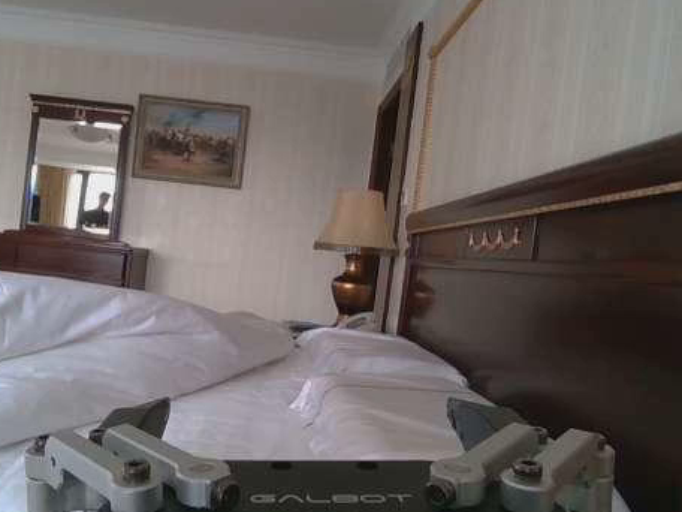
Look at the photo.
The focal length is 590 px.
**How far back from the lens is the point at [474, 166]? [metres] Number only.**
2.04

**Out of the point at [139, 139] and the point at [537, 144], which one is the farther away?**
point at [139, 139]

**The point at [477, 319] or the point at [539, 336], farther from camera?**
point at [477, 319]

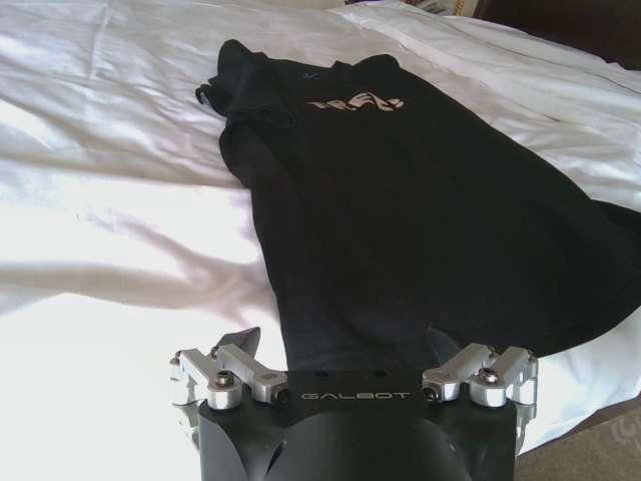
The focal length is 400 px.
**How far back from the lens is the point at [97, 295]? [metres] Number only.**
0.24

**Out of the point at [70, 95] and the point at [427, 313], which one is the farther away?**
point at [70, 95]

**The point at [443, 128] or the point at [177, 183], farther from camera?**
point at [443, 128]

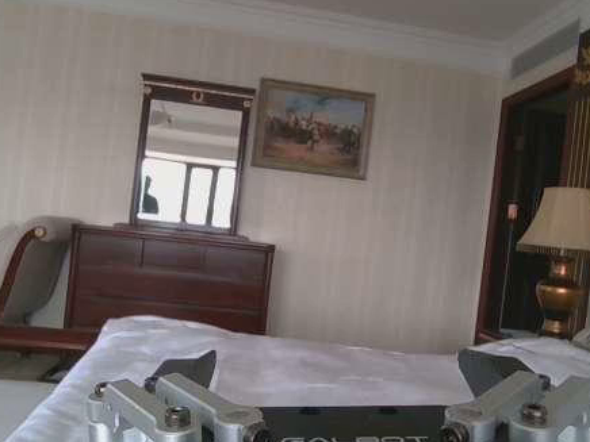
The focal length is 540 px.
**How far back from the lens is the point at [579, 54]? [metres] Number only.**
2.95

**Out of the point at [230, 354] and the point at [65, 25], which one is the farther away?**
point at [65, 25]

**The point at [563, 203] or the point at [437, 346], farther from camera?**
point at [437, 346]

